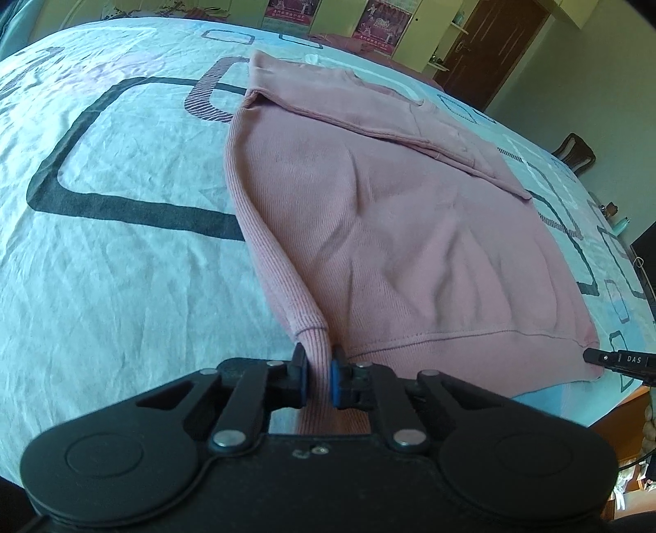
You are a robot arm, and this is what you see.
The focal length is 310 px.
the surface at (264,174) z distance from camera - 22.9 centimeters.
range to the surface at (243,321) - 16.0 centimeters.
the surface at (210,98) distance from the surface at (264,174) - 15.2 centimeters.
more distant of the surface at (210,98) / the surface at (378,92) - The surface at (378,92).
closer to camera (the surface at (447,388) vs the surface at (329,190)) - The surface at (447,388).
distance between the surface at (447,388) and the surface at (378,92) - 48.9 centimeters.
